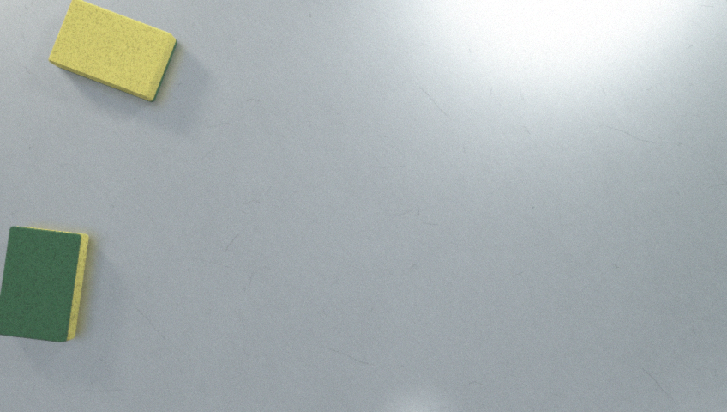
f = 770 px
camera depth of the spot at (18, 299) (centimetres): 72.5
lens-to-sponge at (113, 50) distance (centimetres): 74.0
point-to-point distance the spot at (647, 34)–the sponge at (113, 50) (centimetres): 52.7
the spot at (649, 293) depth (from camera) (centimetres): 75.8
the spot at (92, 39) camera depth (centimetres): 74.0
